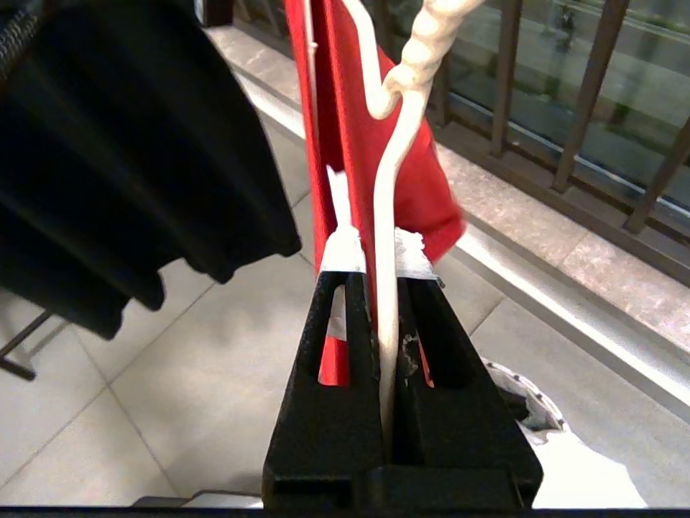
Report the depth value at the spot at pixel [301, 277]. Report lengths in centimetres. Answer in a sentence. The z-distance from the camera to the spot at pixel [301, 277] is 124.4cm.
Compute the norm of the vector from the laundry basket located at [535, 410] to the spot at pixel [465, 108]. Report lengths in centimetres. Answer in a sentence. Taking depth into account, the laundry basket located at [535, 410] and the spot at pixel [465, 108] are 56.4cm apart.
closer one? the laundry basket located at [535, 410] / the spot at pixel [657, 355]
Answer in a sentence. Of the laundry basket located at [535, 410] and the spot at pixel [657, 355], the one in front from the camera's view is the laundry basket located at [535, 410].
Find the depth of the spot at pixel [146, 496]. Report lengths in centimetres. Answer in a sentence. The camera is separated from the spot at pixel [146, 496] by 108.4cm.
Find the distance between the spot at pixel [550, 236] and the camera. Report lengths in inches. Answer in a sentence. From where the picture was taken, the spot at pixel [550, 236] is about 32.8in away.
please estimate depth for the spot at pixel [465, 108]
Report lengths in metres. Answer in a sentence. From the lens, the spot at pixel [465, 108] is about 0.911m away.
